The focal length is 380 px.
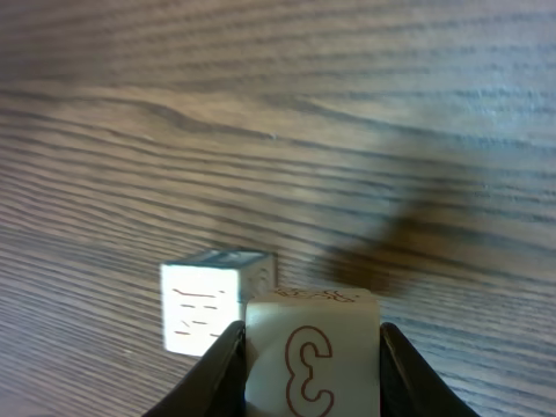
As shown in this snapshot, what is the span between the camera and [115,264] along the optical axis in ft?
0.58

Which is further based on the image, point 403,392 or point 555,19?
point 555,19

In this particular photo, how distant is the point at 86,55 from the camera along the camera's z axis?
0.579ft

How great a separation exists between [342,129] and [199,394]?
99 mm

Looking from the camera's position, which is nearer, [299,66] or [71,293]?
[299,66]

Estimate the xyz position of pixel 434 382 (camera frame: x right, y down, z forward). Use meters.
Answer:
(0.027, 0.030, 0.062)

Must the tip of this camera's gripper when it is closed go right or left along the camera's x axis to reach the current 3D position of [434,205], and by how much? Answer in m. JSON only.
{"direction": "right", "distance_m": 0.045}

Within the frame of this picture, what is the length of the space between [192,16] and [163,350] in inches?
5.59

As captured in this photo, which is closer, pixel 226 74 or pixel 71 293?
pixel 226 74

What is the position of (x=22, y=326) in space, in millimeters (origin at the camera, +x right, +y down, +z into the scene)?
(-131, 61, 205)

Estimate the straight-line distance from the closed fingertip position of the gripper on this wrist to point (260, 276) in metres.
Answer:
0.04

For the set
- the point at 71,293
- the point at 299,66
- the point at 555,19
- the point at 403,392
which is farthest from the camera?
the point at 71,293

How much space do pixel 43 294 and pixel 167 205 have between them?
0.291ft

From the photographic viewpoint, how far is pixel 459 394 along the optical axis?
0.12 metres

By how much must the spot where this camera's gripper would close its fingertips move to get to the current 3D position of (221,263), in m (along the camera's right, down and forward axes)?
(-0.027, -0.016, 0.034)

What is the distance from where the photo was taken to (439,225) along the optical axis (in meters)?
0.12

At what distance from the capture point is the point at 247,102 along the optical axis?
0.482ft

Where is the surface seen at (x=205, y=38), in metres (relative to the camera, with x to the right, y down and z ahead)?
(-0.029, -0.068, 0.152)

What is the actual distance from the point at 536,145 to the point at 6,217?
0.24 meters

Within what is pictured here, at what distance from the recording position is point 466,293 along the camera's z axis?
121 millimetres

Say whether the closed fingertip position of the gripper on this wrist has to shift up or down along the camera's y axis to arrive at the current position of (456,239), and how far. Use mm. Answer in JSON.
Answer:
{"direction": "up", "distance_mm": 24}

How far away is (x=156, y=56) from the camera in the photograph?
16.2 cm

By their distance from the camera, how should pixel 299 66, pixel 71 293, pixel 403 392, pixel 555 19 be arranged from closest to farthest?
1. pixel 403 392
2. pixel 555 19
3. pixel 299 66
4. pixel 71 293

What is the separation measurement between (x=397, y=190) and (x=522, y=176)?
39 mm

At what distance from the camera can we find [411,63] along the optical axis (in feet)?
0.40

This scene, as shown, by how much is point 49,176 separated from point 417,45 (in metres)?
0.17

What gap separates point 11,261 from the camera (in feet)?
0.67
